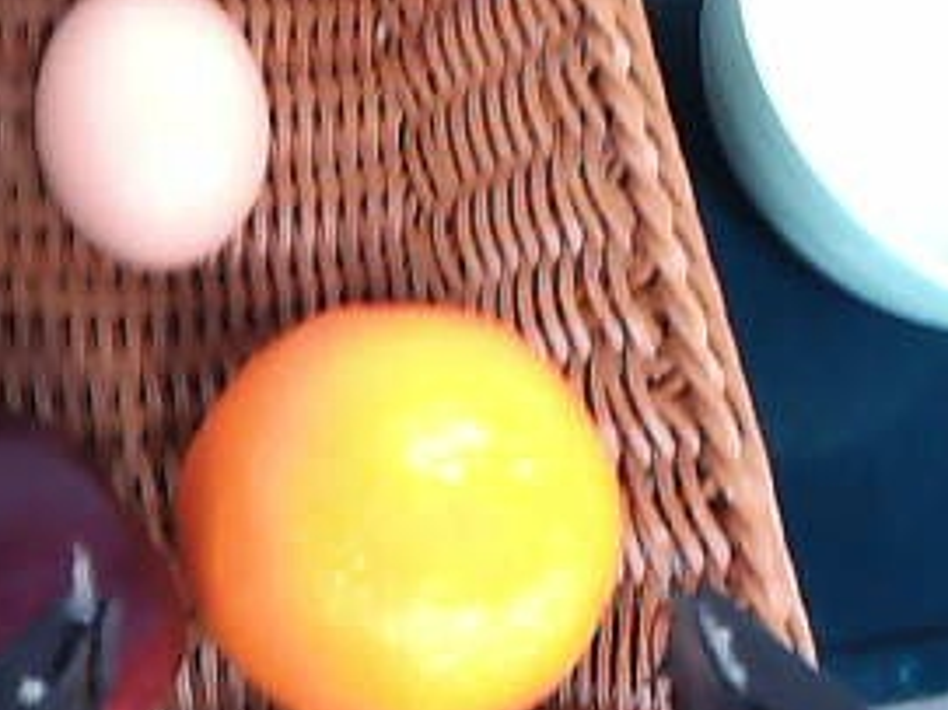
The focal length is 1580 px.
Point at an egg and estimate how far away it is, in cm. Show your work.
Location: (148, 78)
Edge pixels: (36, 122), (267, 122)
Size in the image = 267 - 36 = 231 px
True size ≈ 4.3 cm
Distance from the camera = focal length × true size / size in the image = 1580 × 4.3 / 231 = 29.4 cm
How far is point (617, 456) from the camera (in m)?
0.304
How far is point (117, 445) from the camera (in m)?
0.309
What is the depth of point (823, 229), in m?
0.342
